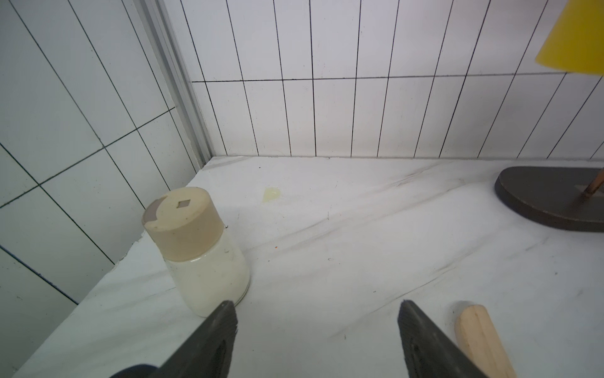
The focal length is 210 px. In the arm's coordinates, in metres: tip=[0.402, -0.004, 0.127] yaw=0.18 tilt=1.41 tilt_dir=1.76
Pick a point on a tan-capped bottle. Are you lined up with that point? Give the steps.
Tan-capped bottle: at (196, 248)
Where the gripper would land if it went straight down: below the picture
Offset right in the picture ≈ -0.088 m
Offset up in the picture ≈ 0.058 m
Picture right, in the arm's axes = (cos(yaw), sin(yaw)) = (cos(0.18), sin(0.18)) = (0.984, 0.179)
Picture up, in the arm's axes = (-sin(yaw), cos(yaw)) = (-0.179, 0.984)
Move = offset right × picture right + offset up × picture up = -0.088 × (0.984, 0.179) + 0.058 × (-0.179, 0.984) = (-0.097, 0.041) m
Target = tip + move = (0.402, -0.004) + (-0.097, 0.041) = (0.305, 0.037) m
Distance to move = √((-0.097)² + 0.041²) = 0.105 m
Lined up (within 0.02 m)? 0.105 ≥ 0.02, so no
